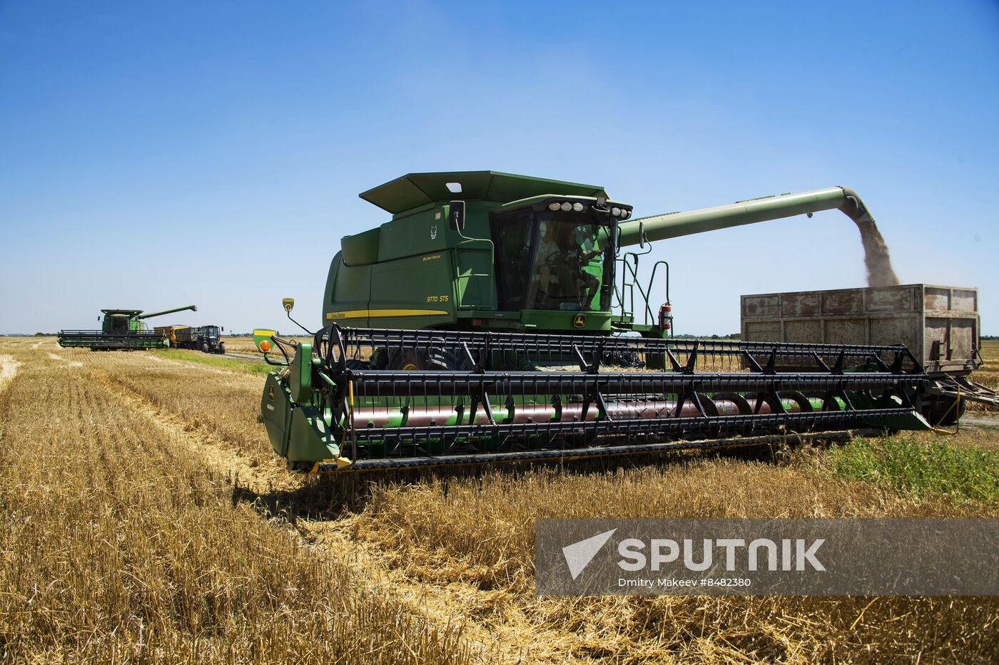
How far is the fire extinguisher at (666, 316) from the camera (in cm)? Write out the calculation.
Endpoints: (665, 302), (665, 330)
Physical span ≈ 30.1 cm
Span in pixels = 330 - 302 = 28 px
Focal length ≈ 630 px
Depth = focal length * physical span / span in pixels = 630 * 30.1 / 28 = 677.2 cm
